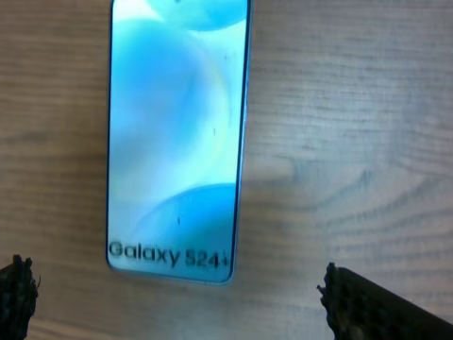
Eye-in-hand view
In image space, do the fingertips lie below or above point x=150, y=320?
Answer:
Above
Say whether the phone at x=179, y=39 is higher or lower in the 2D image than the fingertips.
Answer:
Higher
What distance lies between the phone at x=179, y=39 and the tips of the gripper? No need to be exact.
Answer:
Approx. 0.12 m
